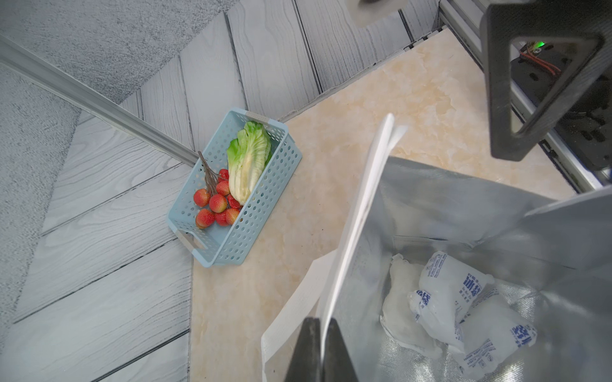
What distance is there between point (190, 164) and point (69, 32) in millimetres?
302

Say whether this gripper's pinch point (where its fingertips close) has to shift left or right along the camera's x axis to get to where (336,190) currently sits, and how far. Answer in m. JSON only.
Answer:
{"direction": "right", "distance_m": 0.048}

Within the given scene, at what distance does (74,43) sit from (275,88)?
0.377 m

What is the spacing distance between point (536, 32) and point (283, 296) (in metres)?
0.404

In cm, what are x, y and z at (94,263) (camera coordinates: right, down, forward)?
(-39.7, 10.8, 38.8)

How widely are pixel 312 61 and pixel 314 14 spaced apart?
0.083 meters

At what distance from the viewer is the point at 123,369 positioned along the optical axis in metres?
0.364

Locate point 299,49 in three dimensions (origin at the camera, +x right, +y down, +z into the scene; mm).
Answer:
(-26, -314, 473)

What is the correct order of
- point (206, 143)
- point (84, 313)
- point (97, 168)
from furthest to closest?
point (206, 143) > point (97, 168) > point (84, 313)

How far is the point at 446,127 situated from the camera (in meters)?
0.363

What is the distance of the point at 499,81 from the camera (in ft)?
0.373

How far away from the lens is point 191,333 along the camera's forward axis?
45.1cm

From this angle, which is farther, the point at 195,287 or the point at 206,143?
the point at 206,143

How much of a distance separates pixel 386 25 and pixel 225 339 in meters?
0.693

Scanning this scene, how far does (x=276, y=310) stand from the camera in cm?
38.6

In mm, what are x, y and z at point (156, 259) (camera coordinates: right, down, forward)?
(-338, 120, 463)

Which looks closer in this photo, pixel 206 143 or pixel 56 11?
pixel 56 11

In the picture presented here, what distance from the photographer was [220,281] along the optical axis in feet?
1.509

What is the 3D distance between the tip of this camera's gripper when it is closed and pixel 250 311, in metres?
0.364

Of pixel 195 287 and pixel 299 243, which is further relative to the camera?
pixel 195 287

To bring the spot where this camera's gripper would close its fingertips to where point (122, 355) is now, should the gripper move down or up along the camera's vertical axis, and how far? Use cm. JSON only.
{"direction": "down", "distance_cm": 20.2}

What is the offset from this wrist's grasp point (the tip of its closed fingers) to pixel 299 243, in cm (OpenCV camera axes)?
(-2.3, 2.6, 31.1)

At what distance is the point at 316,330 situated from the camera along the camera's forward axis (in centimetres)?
8.1

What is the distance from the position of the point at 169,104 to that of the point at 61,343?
451mm

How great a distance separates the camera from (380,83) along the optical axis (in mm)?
442

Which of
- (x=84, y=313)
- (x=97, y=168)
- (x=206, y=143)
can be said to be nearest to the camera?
(x=84, y=313)

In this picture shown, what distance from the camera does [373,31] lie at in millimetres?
469
